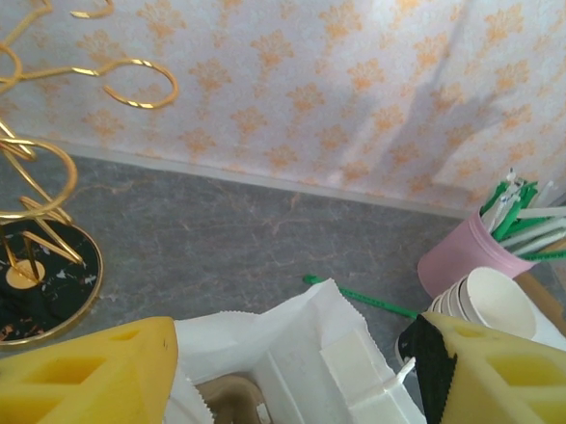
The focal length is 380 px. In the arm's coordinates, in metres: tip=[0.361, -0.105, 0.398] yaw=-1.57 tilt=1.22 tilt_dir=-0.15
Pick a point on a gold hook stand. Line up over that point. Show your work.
Gold hook stand: pixel (43, 262)
Where the gripper would land: below the picture
Error right in the picture ≈ -0.170 m
Error up in the picture ≈ 0.196 m
Picture right, in the arm's axes = (cos(yaw), sin(yaw)) = (cos(-1.57), sin(-1.57)) = (0.001, -1.000)
Picture up, in the arm's axes = (-sin(yaw), cos(yaw)) = (1.000, 0.001)
Move = error right * picture right + error up * picture up = -0.170 * (0.001, -1.000) + 0.196 * (1.000, 0.001) = (0.196, 0.170) m
Target = tip + move = (0.361, -0.105) + (0.196, 0.170) = (0.557, 0.065) m
Length of the move = sqrt(0.196^2 + 0.170^2) = 0.259 m
Lined up before moving (within 0.02 m)? 0.259 >= 0.02, so no
